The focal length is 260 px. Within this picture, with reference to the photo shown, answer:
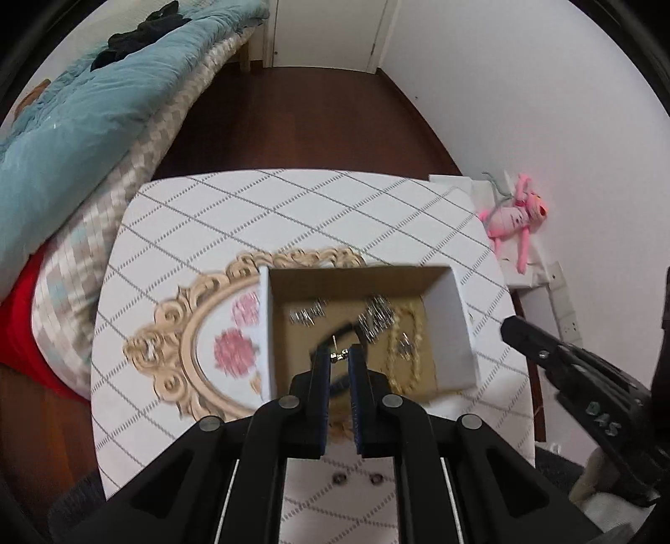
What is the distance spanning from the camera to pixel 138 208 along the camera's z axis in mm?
276

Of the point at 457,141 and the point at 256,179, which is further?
the point at 457,141

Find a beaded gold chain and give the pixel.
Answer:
(404, 355)

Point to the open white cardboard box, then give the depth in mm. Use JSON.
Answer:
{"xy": [455, 331], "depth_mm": 223}

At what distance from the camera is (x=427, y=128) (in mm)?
1178

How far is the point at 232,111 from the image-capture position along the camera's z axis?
1079 millimetres

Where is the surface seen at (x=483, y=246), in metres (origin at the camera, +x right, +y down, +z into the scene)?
(0.226, -0.058, 0.347)

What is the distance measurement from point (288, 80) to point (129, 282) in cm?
176.3

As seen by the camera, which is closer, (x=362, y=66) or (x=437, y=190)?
(x=437, y=190)

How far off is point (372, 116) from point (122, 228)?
1414mm

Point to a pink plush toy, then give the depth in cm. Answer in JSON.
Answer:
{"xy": [515, 217], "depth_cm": 64.3}

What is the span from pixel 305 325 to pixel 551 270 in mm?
808

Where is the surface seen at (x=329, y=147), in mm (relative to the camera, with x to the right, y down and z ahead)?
(-30, -617, 1041)

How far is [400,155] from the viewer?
1.107 meters

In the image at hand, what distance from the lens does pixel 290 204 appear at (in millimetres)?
315

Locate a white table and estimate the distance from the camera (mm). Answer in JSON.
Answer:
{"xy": [292, 208], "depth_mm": 313}

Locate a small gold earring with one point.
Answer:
(337, 355)

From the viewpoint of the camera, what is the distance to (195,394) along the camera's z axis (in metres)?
0.207

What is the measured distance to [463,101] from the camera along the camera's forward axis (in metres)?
0.842

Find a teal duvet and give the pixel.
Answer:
(84, 109)

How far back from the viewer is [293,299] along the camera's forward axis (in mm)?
258

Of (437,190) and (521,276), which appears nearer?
(437,190)

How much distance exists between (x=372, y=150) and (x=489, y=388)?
111.5 centimetres
